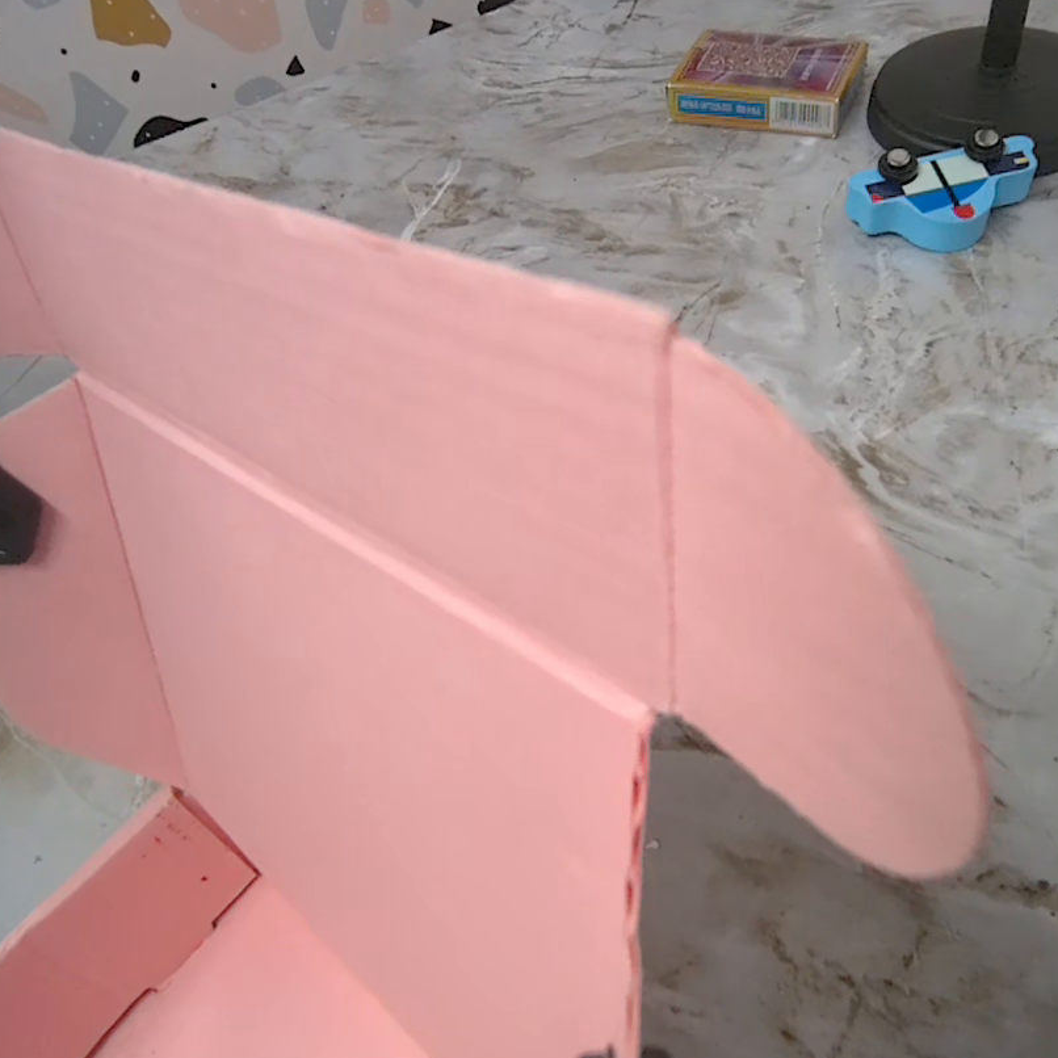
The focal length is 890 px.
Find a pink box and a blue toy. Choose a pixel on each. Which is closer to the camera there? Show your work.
Pink box: pixel (436, 525), depth ≈ 10.3 cm
Blue toy: pixel (918, 197), depth ≈ 37.0 cm
Depths: 10.3 < 37.0
Closer: pink box
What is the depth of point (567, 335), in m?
0.07
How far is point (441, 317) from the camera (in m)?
0.09
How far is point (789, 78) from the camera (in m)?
0.44
